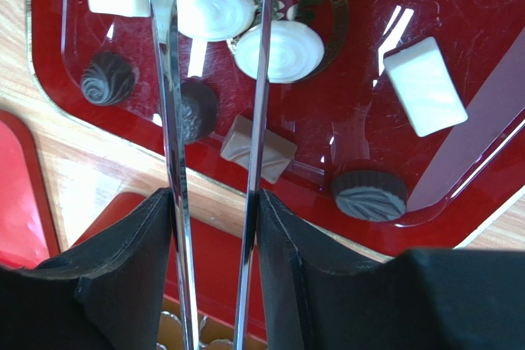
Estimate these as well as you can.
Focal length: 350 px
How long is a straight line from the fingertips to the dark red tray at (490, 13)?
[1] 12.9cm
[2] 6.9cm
1

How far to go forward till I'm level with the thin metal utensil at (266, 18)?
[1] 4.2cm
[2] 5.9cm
2

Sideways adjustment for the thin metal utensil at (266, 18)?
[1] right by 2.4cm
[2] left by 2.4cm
1

